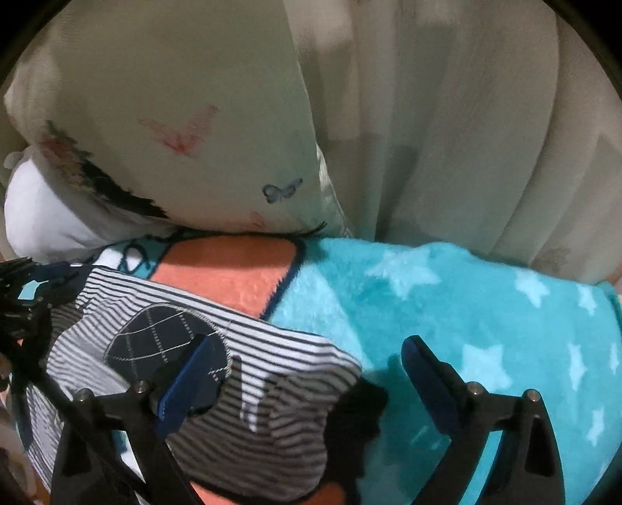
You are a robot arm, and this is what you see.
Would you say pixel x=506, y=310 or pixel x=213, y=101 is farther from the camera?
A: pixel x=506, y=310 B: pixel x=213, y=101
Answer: A: pixel x=506, y=310
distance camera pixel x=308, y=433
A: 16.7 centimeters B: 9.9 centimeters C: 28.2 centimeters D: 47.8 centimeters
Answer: B: 9.9 centimeters
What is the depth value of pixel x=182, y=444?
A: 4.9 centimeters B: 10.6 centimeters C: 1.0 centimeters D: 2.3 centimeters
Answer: B: 10.6 centimeters
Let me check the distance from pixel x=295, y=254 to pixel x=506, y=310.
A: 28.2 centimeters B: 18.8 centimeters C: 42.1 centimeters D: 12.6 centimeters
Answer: B: 18.8 centimeters
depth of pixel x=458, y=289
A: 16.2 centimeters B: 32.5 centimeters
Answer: A: 16.2 centimeters
